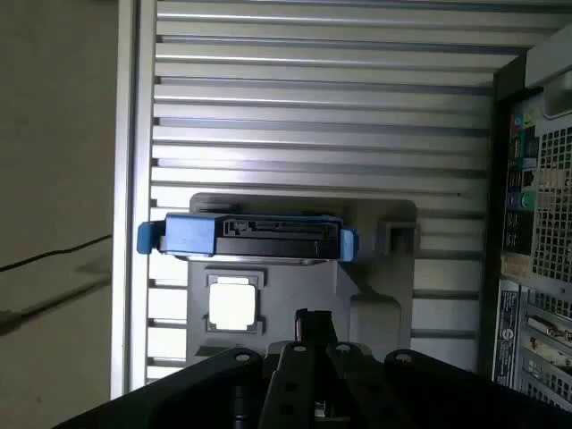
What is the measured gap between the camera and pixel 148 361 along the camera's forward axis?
0.354 m

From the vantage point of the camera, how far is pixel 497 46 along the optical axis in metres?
0.350

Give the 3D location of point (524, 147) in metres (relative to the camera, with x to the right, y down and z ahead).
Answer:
(0.213, -0.064, 0.313)

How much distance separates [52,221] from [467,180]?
4.161 ft

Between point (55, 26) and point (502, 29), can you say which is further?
point (55, 26)

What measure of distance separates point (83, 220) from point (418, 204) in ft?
3.783

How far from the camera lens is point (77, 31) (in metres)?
1.175

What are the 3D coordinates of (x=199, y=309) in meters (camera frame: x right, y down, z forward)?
(-0.083, 0.087, 0.342)

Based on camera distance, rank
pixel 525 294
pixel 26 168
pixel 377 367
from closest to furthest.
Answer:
pixel 377 367
pixel 525 294
pixel 26 168

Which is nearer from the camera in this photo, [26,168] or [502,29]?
[502,29]

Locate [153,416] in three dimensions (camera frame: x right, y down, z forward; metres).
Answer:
(-0.031, 0.046, 0.082)

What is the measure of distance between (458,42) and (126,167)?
0.355 meters

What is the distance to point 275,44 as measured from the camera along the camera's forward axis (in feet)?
1.153

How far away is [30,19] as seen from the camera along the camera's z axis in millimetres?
1182

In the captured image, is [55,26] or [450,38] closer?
[450,38]

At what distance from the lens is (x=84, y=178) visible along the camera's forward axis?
3.852ft

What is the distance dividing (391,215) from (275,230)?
0.631 ft

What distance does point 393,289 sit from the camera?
1.142 ft

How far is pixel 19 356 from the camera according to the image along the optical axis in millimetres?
1190

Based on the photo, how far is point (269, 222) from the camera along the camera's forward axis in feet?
0.636

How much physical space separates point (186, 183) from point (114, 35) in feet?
3.629

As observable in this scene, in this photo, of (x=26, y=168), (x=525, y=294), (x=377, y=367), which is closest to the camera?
(x=377, y=367)

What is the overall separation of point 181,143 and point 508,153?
1.041ft
